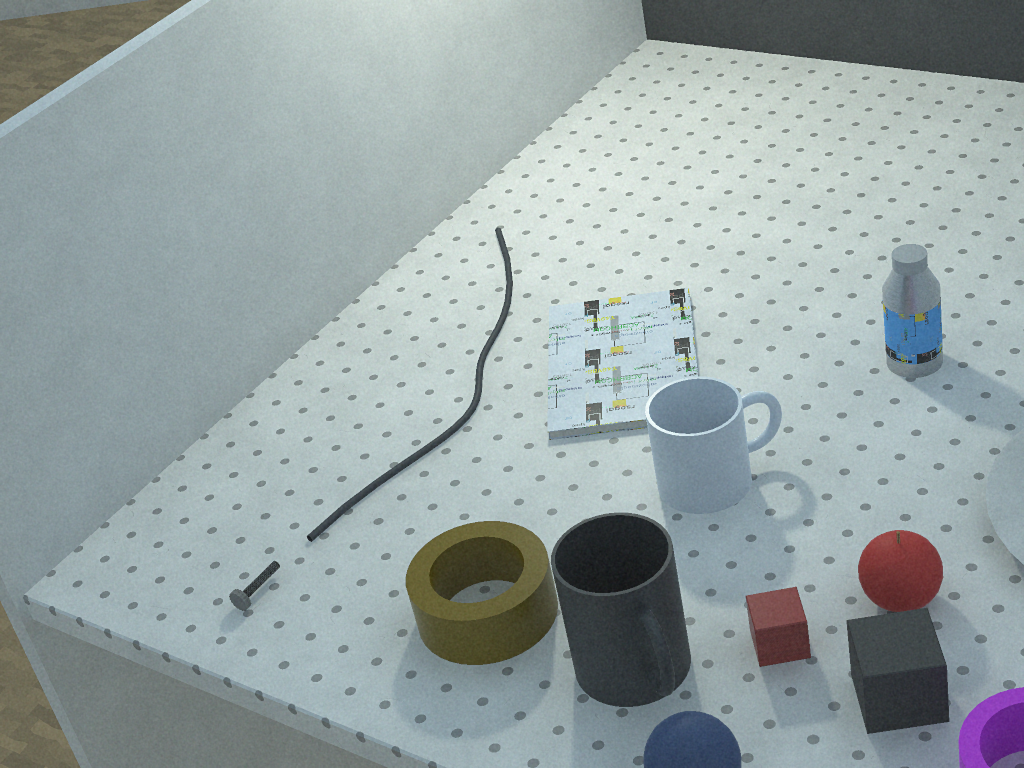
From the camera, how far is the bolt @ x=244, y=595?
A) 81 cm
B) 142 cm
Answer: B
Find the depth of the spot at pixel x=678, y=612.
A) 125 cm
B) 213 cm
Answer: A
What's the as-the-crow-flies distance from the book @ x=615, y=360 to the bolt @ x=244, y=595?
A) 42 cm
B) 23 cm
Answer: A
